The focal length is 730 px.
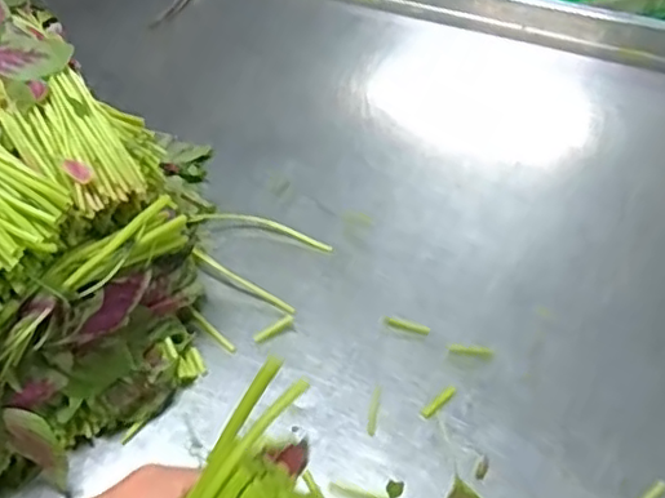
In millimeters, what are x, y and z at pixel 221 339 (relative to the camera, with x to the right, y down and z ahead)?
(-97, 79, 629)

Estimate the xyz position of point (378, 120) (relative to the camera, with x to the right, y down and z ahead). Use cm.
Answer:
(5.2, -14.7, 84.1)

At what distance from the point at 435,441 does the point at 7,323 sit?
0.333 m

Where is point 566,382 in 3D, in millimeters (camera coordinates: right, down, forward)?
(186, 108, 628)

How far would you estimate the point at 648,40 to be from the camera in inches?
37.17

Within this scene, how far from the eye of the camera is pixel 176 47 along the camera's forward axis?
91.5 centimetres

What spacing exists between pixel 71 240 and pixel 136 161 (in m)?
0.090

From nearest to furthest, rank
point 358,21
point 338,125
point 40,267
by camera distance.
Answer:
1. point 40,267
2. point 338,125
3. point 358,21

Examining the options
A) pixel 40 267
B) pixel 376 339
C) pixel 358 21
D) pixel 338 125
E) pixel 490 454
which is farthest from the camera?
pixel 358 21

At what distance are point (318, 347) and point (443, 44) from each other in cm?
50.3

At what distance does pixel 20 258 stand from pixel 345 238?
0.343 meters

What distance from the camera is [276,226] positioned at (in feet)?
2.402

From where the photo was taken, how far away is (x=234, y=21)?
959 mm

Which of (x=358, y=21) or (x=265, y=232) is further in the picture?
(x=358, y=21)

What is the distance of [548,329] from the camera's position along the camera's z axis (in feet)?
2.173

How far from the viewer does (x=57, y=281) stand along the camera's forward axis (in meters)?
0.505

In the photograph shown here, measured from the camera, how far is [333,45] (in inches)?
36.91

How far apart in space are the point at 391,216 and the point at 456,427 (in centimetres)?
23.4

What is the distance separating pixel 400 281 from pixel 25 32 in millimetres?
399

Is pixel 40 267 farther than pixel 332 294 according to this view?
No

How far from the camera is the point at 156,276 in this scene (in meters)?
0.578

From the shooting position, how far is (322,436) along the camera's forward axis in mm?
585

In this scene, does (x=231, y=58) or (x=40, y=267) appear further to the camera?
(x=231, y=58)
